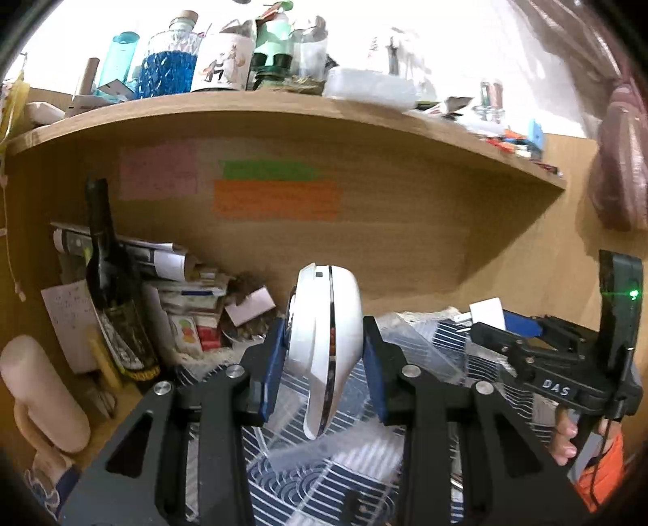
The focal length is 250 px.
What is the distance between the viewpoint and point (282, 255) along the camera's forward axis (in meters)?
0.417

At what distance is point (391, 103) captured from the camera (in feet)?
0.478

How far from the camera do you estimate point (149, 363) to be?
0.231 metres

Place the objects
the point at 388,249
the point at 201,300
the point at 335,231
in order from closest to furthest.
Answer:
the point at 201,300 → the point at 335,231 → the point at 388,249

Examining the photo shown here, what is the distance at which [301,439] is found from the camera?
0.239 meters

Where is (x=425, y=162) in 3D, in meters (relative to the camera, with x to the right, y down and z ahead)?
(0.186, -0.183, 0.404)

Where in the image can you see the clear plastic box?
(409,348)

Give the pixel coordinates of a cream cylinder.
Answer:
(41,397)

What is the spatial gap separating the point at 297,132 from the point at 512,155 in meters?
0.250

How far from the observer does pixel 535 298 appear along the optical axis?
320 millimetres

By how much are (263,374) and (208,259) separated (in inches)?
14.04

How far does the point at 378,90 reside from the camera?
0.449 ft

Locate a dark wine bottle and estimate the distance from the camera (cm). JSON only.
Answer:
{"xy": [118, 308], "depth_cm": 19.0}

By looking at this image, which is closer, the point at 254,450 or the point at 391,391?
the point at 391,391

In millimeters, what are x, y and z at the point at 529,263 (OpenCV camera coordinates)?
(373, 3, 336)

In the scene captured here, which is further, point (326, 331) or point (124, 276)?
point (124, 276)

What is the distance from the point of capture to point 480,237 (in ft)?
1.515

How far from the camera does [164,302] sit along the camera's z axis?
266 mm

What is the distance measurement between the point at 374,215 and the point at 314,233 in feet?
0.361

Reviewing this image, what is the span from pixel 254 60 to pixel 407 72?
0.251 metres
